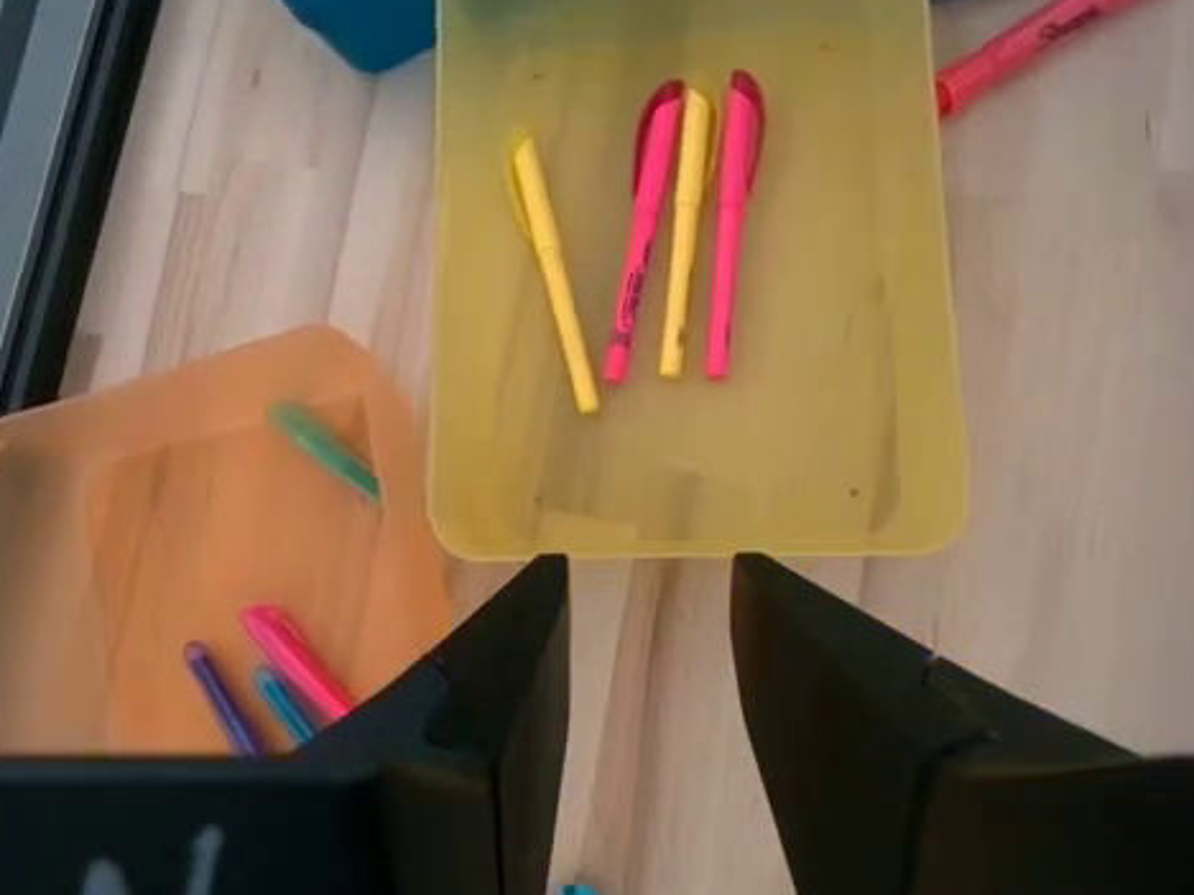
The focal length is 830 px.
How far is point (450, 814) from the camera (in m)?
0.05
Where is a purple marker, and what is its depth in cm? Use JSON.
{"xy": [202, 661], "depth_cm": 36.7}
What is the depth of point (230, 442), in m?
0.39
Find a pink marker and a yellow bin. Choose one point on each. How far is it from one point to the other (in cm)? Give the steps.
Pink marker: at (662, 116), depth ≈ 36.4 cm
Yellow bin: at (797, 457), depth ≈ 34.7 cm
Gap in the image plane ≈ 16.1 cm
Depth gap = 36.4 − 34.7 = 1.7 cm
Straight-line distance = √(gap in the image plane² + depth gap²) = √(16.1² + 1.7²) = 16.2 cm
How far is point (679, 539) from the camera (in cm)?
35.0
